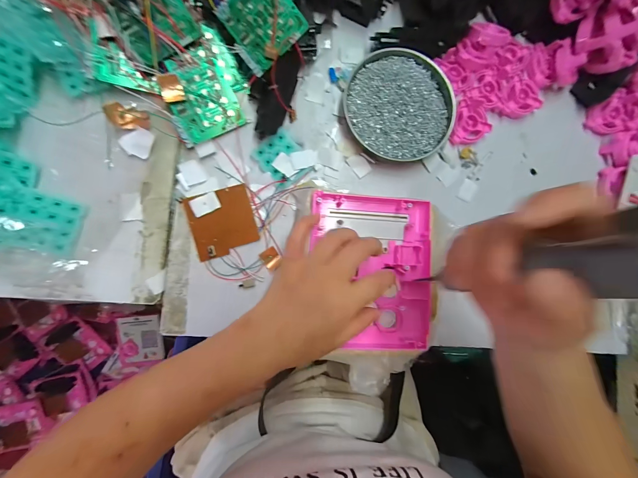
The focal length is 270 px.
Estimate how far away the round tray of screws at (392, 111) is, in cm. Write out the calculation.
Endpoints: (341, 106), (456, 106)
True size ≈ 14.0 cm
Apparent size = 456 - 341 = 115 px
Distance from the camera = focal length × true size / apparent size = 270 × 14.0 / 115 = 32.9 cm
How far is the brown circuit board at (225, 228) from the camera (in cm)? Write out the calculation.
Endpoints: (190, 230), (253, 212)
True size ≈ 7.5 cm
Apparent size = √((253 - 190)² + (230 - 212)²) = 66 px
Distance from the camera = focal length × true size / apparent size = 270 × 7.5 / 66 = 30.7 cm
